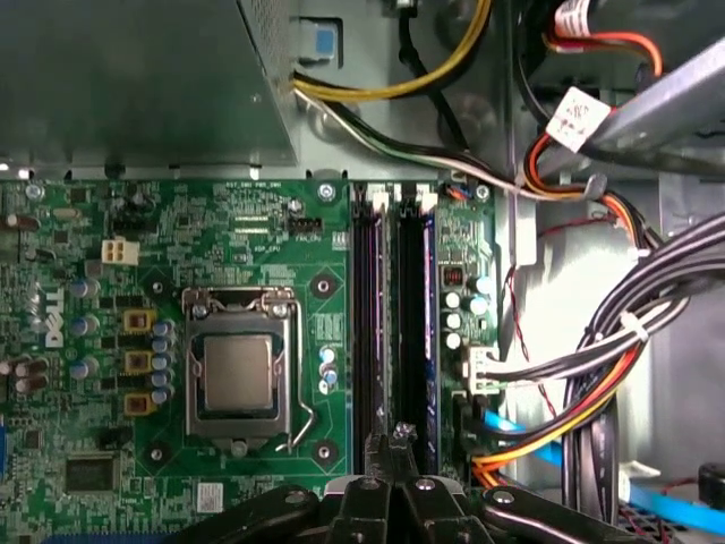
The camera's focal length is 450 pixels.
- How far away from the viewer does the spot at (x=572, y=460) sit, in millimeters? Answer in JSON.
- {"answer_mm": 162}
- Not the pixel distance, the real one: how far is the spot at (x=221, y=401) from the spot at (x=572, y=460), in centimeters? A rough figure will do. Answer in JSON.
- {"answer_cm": 14}
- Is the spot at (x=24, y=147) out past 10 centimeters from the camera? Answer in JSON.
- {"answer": true}
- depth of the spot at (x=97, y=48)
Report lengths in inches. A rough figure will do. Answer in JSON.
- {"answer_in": 4}
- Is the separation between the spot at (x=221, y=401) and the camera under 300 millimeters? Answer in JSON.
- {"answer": true}
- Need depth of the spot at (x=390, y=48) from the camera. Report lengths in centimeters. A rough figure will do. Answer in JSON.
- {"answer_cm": 22}
